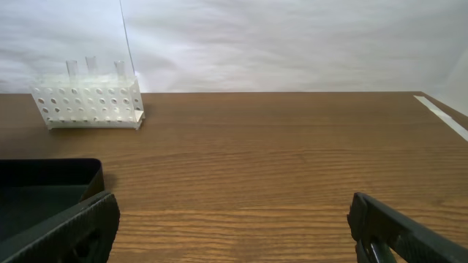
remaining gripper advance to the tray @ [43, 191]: 0.142m
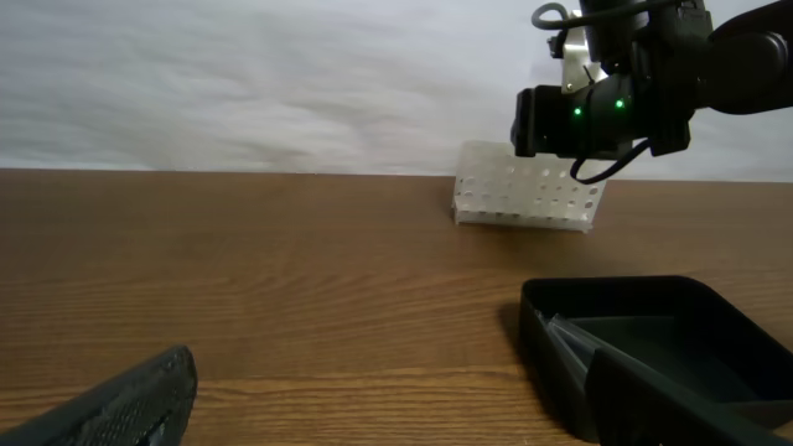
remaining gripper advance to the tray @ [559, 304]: 0.233m
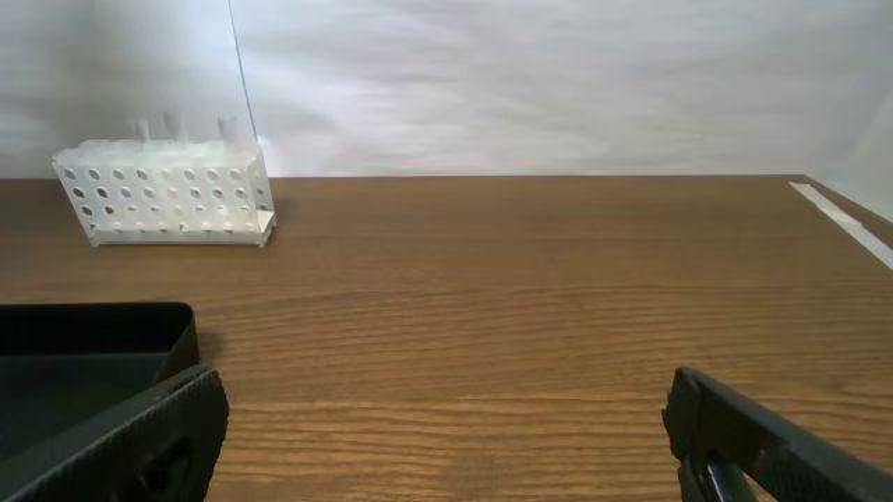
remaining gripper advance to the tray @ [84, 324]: 0.158m
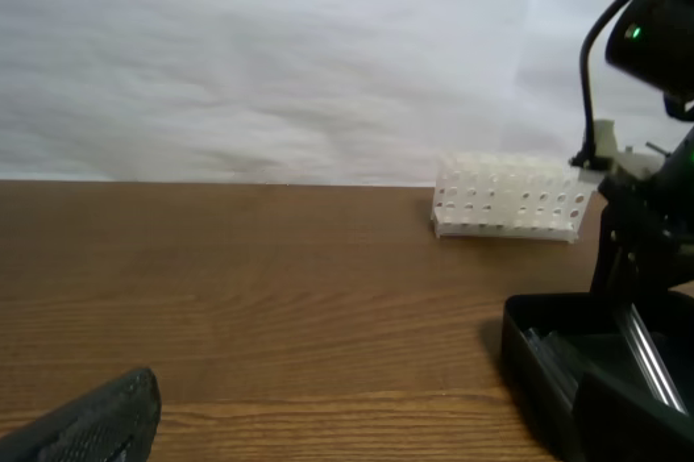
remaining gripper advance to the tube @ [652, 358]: 0.176m
